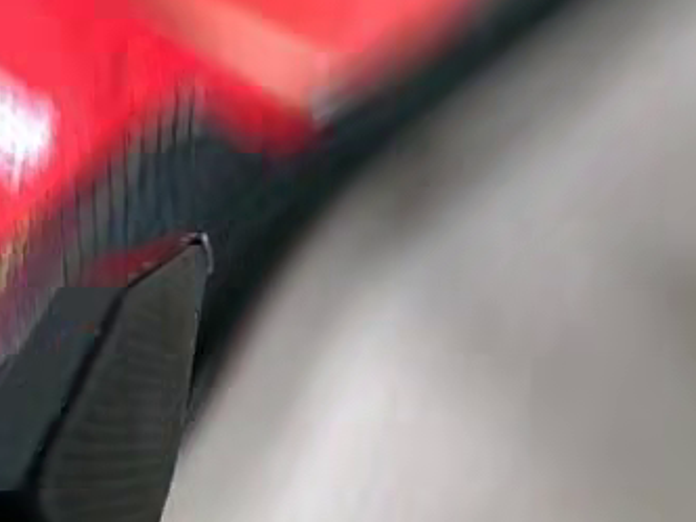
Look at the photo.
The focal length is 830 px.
What depth does the camera see the spot at (483, 516) at, in millimetres?
Roughly 143 mm.
What depth does the camera see the spot at (63, 302) at, in millimetres?
Roughly 80 mm.
What depth does the camera see the spot at (376, 489) at, in millimetres?
Roughly 151 mm.
What depth does the camera see the spot at (28, 279) at, in millimetres?
Roughly 154 mm.
What depth does the camera see the spot at (80, 510) at, in millimetres?
Roughly 67 mm.
What depth does the camera see the spot at (126, 200) at, in millimetres?
Roughly 148 mm.
